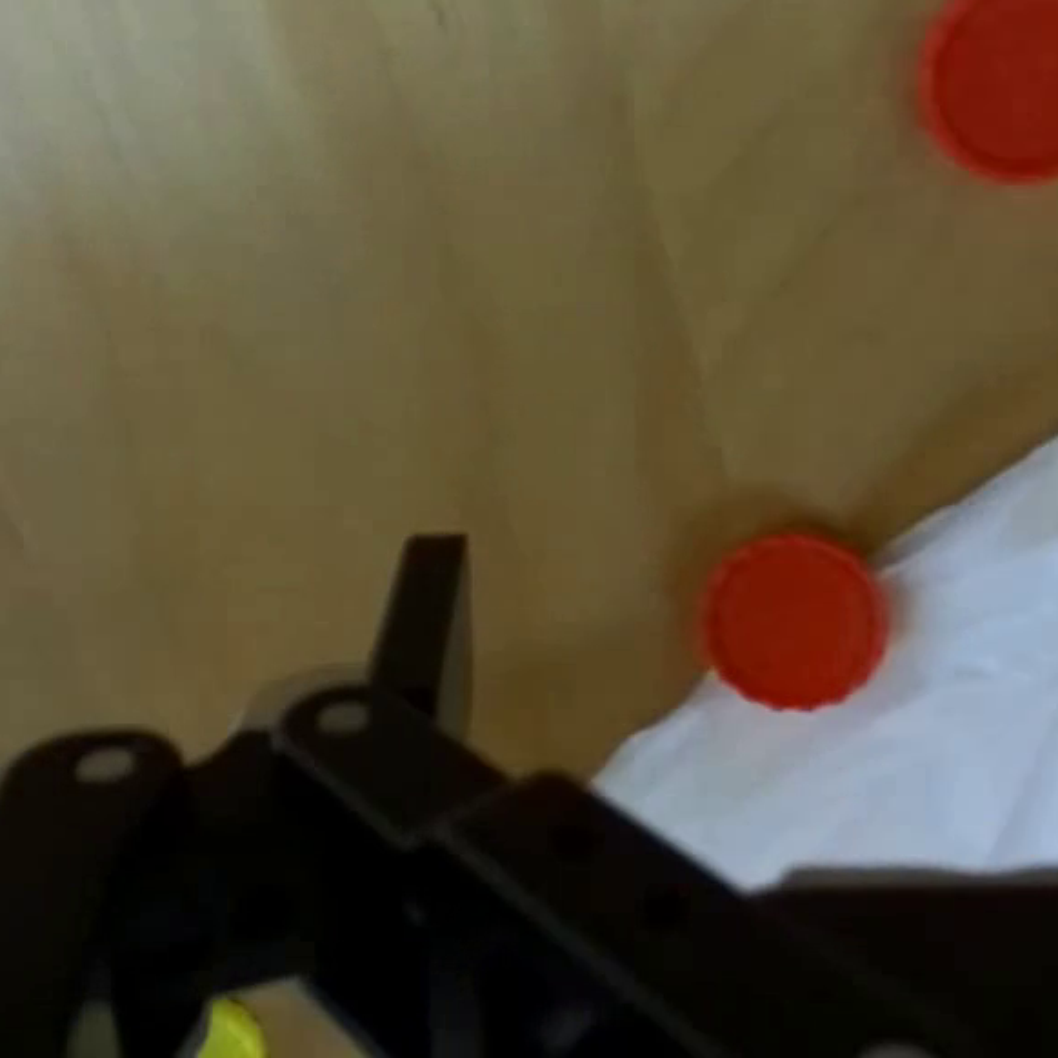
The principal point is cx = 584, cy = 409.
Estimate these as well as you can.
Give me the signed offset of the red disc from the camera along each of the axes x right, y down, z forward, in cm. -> (3.5, 3.5, 22.7)
